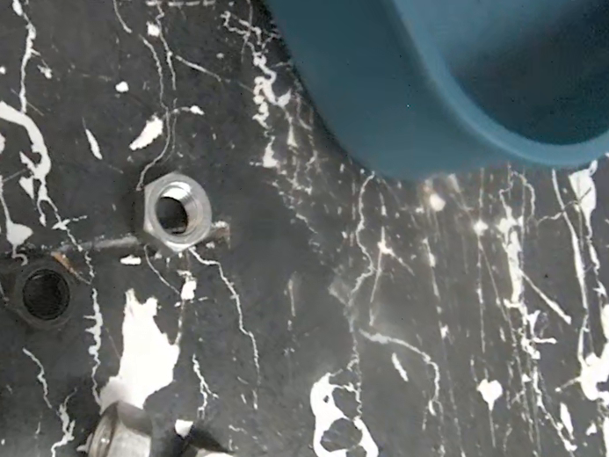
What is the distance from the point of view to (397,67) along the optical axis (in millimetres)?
192

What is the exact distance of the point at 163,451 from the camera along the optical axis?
18.7 centimetres

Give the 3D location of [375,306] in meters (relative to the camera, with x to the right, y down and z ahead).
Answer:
(0.024, 0.028, 0.242)

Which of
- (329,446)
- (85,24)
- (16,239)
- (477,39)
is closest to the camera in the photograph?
(16,239)

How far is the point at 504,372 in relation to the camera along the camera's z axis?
0.270m

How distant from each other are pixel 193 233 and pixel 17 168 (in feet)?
0.201

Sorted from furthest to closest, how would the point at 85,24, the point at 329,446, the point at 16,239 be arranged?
the point at 329,446 → the point at 85,24 → the point at 16,239

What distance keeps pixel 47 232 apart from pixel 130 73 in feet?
0.201

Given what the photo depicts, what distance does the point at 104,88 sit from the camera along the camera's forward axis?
196 millimetres

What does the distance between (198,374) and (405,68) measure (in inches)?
4.26

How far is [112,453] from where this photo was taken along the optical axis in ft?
0.509

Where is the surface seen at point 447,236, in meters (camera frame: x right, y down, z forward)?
(0.052, 0.004, 0.266)

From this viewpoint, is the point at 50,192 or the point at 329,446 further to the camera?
the point at 329,446

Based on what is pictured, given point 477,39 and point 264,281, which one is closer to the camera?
point 264,281

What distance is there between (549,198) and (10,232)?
0.752ft

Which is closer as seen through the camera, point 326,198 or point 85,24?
point 85,24

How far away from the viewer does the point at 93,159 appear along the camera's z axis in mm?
190

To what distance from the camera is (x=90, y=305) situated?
0.595 ft

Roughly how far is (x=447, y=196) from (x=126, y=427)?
0.164 metres

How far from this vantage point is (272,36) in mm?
237

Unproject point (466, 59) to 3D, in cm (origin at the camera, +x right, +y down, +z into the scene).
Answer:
(6.0, -6.4, 28.2)

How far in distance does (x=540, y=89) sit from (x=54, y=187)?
0.708ft

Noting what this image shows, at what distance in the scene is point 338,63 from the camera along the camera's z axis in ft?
0.694
